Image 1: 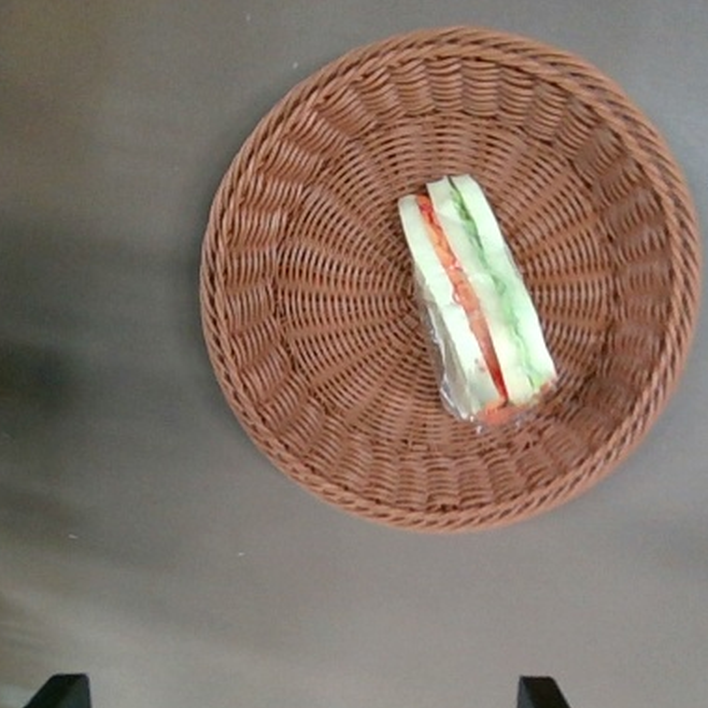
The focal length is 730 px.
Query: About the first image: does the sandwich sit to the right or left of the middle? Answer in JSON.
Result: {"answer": "right"}
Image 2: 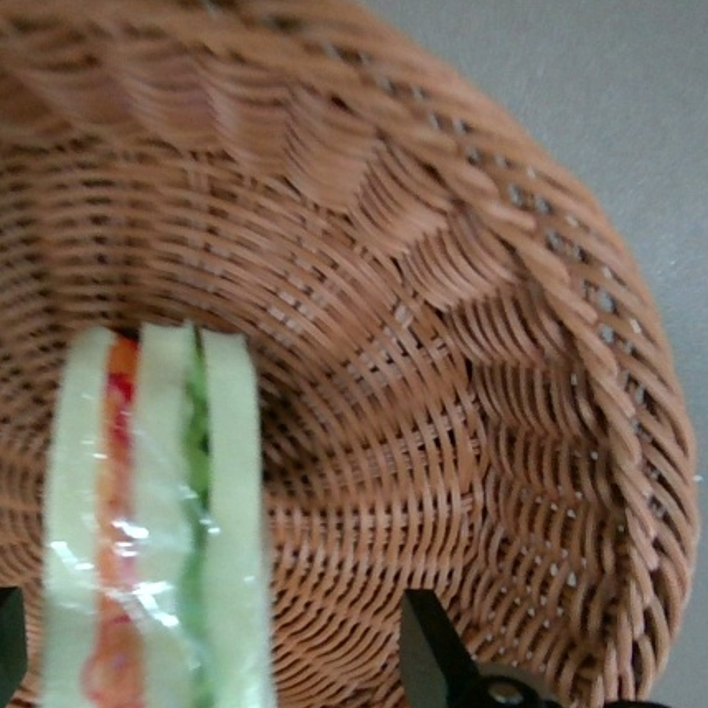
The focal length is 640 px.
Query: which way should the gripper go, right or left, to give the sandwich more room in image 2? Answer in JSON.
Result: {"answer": "right"}
